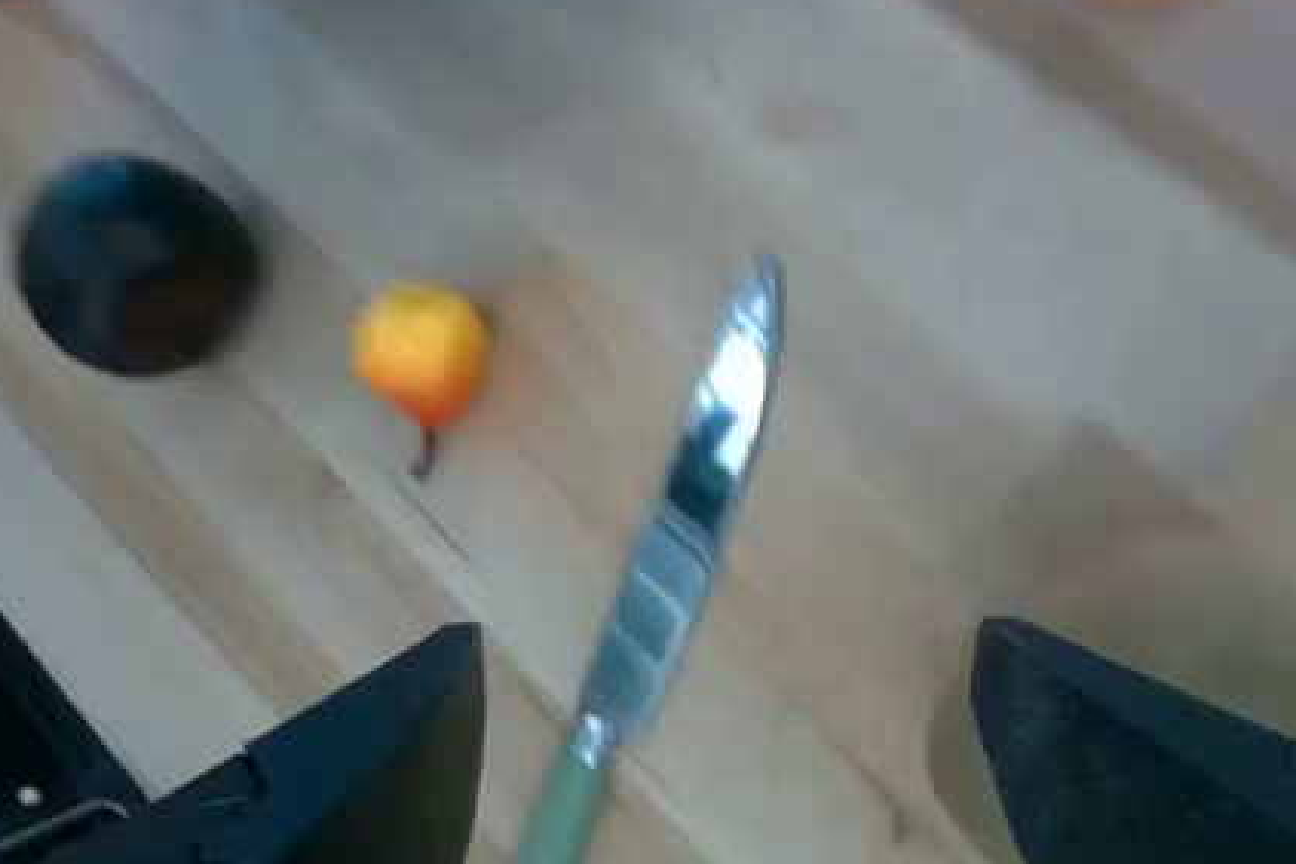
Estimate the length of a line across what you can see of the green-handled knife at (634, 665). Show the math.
Physical size ≈ 2.1 cm
Endpoints: (594, 649), (671, 680)
Size in the image = √((671 − 594)² + (680 − 649)²) = 83 px
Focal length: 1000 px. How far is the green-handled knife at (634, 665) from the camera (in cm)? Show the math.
Distance = focal length × physical size / size in the image = 1000 × 2.1 / 83 = 25.3 cm
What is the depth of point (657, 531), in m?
0.24
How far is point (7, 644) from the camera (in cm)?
35.0
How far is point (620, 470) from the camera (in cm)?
24.0
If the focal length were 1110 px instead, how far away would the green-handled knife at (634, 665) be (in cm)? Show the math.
Distance = focal length × physical size / size in the image = 1110 × 2.1 / 83 = 28.1 cm
